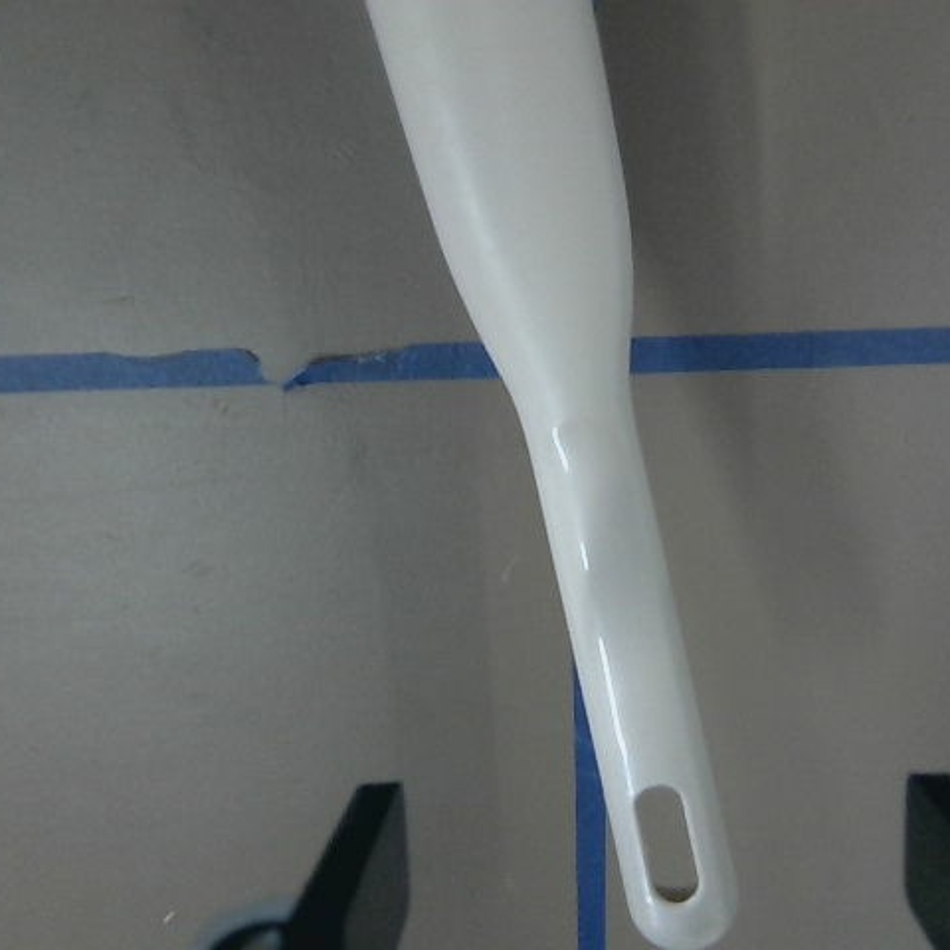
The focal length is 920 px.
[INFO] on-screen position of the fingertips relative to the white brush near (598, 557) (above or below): below
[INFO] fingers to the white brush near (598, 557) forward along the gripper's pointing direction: 3 cm
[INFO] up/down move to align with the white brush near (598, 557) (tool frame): up by 4 cm
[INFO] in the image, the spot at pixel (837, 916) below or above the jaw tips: below
